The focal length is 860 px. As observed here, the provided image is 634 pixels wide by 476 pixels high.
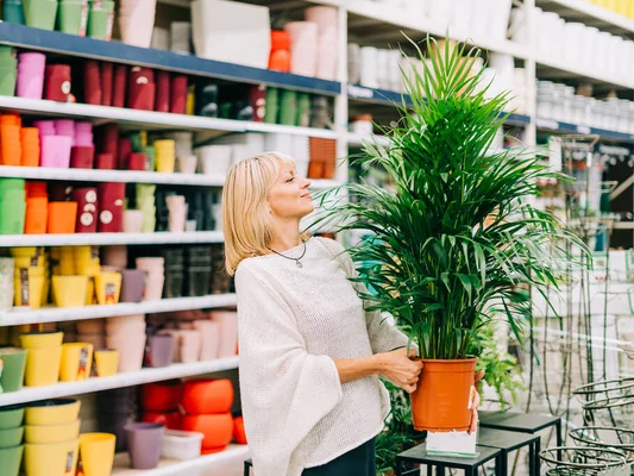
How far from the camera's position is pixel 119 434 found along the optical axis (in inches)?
151

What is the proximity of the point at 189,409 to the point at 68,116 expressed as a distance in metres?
1.39

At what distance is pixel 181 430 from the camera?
390 centimetres

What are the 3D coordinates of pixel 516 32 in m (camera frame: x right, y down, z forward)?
(1.37, -1.41, 5.95)

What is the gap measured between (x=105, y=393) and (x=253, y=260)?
2.06 metres

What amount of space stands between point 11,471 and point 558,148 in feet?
8.88

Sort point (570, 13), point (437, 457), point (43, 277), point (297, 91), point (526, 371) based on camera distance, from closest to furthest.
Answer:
point (437, 457) < point (43, 277) < point (297, 91) < point (526, 371) < point (570, 13)

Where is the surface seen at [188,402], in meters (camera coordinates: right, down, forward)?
(-0.57, 0.74, 3.86)

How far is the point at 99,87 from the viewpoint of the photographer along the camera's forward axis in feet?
11.4

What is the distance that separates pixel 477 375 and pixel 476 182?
53 centimetres

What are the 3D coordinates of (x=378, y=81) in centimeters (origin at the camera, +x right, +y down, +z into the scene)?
(34, -86, 476)

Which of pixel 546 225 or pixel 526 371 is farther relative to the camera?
pixel 526 371

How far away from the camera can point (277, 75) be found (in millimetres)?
4072

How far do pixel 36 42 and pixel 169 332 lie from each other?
136 cm

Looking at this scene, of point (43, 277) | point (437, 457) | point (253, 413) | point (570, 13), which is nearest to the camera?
point (253, 413)

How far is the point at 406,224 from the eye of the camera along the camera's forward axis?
216 centimetres

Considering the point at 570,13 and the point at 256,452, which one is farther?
the point at 570,13

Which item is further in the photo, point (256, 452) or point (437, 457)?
point (437, 457)

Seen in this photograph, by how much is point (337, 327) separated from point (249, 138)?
2.12 m

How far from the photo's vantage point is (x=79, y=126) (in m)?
3.45

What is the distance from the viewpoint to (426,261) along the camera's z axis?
7.02 feet

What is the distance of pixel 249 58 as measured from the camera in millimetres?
3987

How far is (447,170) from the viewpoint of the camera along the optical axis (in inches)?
83.2
